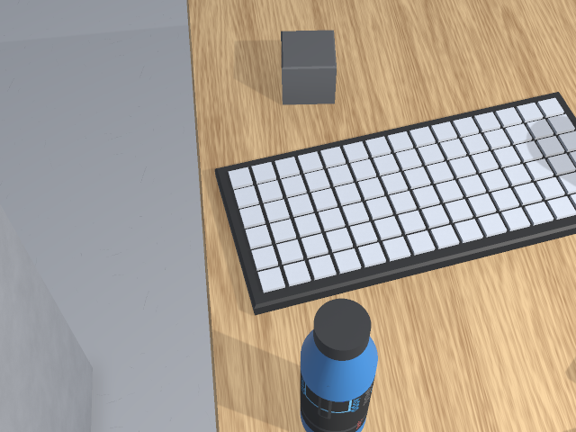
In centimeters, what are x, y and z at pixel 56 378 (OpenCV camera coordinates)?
(-37.5, 26.3, 123.4)

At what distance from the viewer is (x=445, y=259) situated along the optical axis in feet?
1.831

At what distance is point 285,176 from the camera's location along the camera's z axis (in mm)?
600

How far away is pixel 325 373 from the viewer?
0.411m

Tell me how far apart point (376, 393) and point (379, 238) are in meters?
0.116

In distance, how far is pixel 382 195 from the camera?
58.9cm

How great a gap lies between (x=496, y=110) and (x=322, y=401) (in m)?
0.320

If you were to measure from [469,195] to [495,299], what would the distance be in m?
0.084

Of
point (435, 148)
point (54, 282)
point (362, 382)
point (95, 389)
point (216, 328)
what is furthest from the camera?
point (54, 282)

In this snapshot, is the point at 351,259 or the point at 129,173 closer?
the point at 351,259

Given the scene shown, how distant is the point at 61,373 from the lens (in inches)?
50.00

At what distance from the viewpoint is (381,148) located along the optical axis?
0.612 metres

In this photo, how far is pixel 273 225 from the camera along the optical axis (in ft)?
1.875

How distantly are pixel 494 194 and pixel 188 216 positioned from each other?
46.79 inches

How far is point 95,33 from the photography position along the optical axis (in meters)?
2.049

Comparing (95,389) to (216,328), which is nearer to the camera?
(216,328)

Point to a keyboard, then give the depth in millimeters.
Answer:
[401,201], 583 millimeters

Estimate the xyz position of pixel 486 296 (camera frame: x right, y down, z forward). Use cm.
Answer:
(14.4, 5.9, 55.5)
